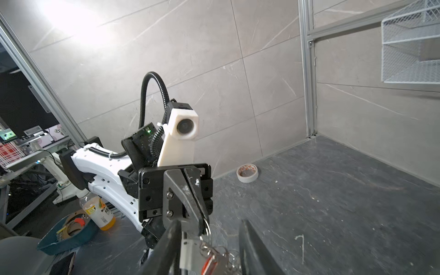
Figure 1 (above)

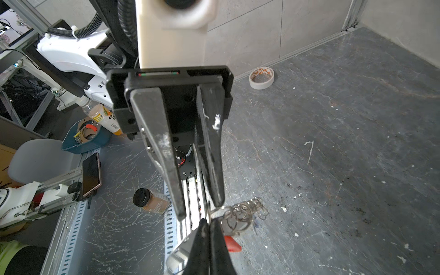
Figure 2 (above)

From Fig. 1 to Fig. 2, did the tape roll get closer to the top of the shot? Yes.
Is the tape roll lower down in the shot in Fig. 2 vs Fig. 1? No.
